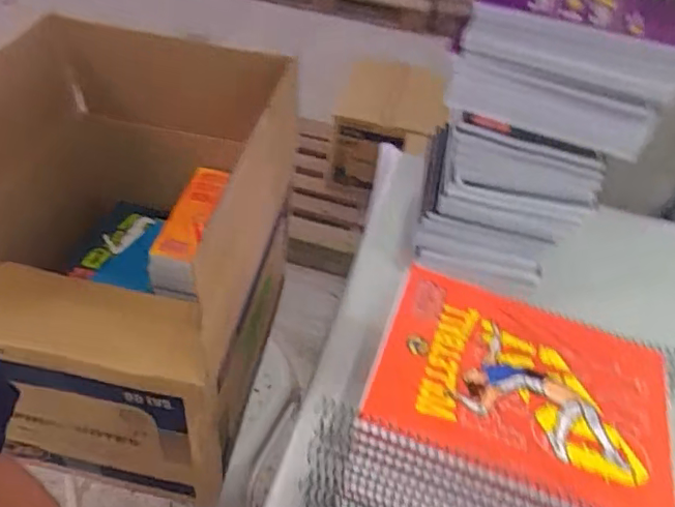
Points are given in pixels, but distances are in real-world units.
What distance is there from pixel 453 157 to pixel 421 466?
328mm

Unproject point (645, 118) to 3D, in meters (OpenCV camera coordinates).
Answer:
(0.282, -0.125, 0.537)

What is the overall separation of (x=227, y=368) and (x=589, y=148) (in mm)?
432

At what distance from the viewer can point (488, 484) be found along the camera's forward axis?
0.374 metres

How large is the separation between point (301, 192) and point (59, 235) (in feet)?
2.936

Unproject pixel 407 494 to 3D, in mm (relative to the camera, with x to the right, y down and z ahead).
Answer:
(47, 163, 407)

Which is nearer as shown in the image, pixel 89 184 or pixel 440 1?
pixel 89 184

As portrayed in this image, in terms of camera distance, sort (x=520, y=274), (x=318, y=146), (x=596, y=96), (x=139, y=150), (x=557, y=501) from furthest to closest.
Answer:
(x=318, y=146)
(x=139, y=150)
(x=520, y=274)
(x=596, y=96)
(x=557, y=501)

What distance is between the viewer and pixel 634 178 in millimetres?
903

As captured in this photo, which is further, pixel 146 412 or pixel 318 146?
pixel 318 146

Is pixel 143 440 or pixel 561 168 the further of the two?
pixel 143 440

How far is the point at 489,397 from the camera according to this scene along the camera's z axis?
0.407m

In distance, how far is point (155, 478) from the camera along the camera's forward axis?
2.327 ft

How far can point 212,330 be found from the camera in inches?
21.84

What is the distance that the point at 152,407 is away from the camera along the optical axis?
0.589 m

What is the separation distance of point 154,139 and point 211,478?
46.5 cm

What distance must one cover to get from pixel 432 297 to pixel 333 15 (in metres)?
2.162

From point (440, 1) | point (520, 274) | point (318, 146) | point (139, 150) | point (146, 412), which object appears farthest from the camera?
point (440, 1)

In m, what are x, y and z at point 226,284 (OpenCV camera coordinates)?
(-0.108, 0.029, 0.557)

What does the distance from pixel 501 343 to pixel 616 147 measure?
259 millimetres

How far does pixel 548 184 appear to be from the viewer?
1.933ft

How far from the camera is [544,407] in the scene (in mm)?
406

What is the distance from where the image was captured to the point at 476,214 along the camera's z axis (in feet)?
2.083
